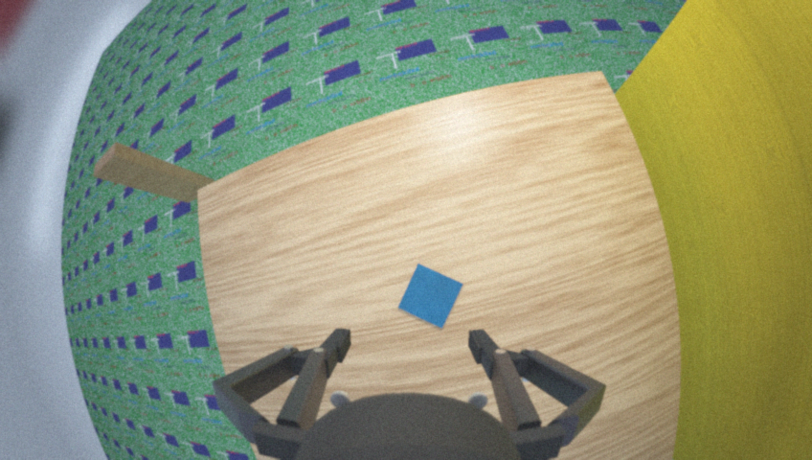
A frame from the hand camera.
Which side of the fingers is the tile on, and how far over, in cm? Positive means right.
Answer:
+2.8
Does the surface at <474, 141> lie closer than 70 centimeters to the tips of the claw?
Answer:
yes
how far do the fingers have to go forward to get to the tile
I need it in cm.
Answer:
23.6
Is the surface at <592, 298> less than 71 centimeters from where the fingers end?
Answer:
yes
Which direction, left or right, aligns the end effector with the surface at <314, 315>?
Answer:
left
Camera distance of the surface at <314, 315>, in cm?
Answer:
42.3
